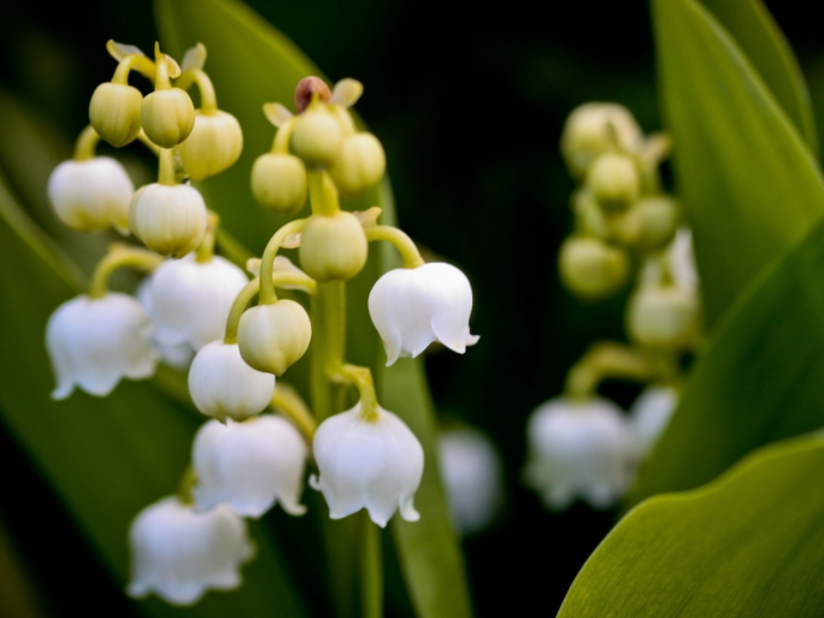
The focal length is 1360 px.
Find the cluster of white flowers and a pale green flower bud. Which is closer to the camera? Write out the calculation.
Cluster of white flowers: at (239, 331), depth ~ 8.4 cm
Pale green flower bud: at (598, 134), depth ~ 12.4 cm
Depths: 8.4 < 12.4
Answer: cluster of white flowers
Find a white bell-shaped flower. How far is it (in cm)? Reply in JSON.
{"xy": [186, 551], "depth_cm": 10.5}
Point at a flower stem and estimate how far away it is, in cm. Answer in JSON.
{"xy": [121, 262], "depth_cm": 10.2}
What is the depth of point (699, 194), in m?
0.117
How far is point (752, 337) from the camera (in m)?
0.103
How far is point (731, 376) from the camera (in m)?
0.104
